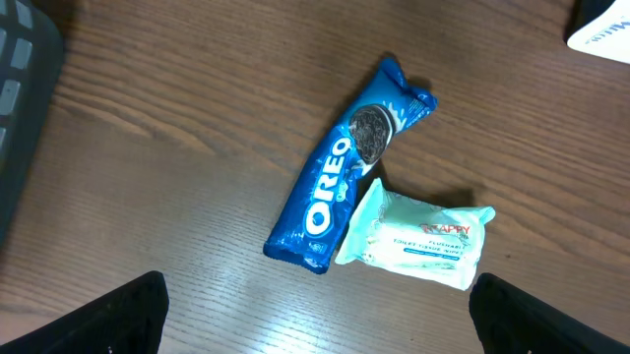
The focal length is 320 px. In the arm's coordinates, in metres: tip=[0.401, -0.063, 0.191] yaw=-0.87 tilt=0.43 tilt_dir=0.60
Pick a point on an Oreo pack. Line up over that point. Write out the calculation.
Oreo pack: at (344, 177)
Spot straight below the gripper: (307, 211)
Gap right in the picture: about 0.031 m
Gap up in the picture: about 0.029 m
Picture right, in the arm's axes = (cos(yaw), sin(yaw)) = (cos(-0.87), sin(-0.87)) = (0.645, -0.764)
Picture up, in the arm's axes = (-sin(yaw), cos(yaw)) = (0.764, 0.645)
Move = gap right * picture right + gap up * picture up = 0.031 * (0.645, -0.764) + 0.029 * (0.764, 0.645) = (0.042, -0.005) m
Goal = tip + move = (0.401, -0.063) + (0.042, -0.005) = (0.443, -0.068) m
Distance to move = sqrt(0.042^2 + (-0.005)^2) = 0.042 m
Lined up to begin with (within 0.02 m)? 0.042 >= 0.02, so no
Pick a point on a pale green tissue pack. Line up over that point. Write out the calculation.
Pale green tissue pack: at (418, 241)
Spot straight below the gripper: (307, 211)
Gap right in the picture: about 0.091 m
Gap up in the picture: about -0.023 m
Picture right, in the arm's axes = (cos(yaw), sin(yaw)) = (cos(-0.87), sin(-0.87)) = (0.645, -0.764)
Picture up, in the arm's axes = (-sin(yaw), cos(yaw)) = (0.764, 0.645)
Move = gap right * picture right + gap up * picture up = 0.091 * (0.645, -0.764) + (-0.023) * (0.764, 0.645) = (0.041, -0.084) m
Goal = tip + move = (0.401, -0.063) + (0.041, -0.084) = (0.442, -0.147) m
Distance to move = sqrt(0.041^2 + (-0.084)^2) = 0.093 m
Lined up to begin with (within 0.02 m)? 0.093 >= 0.02, so no
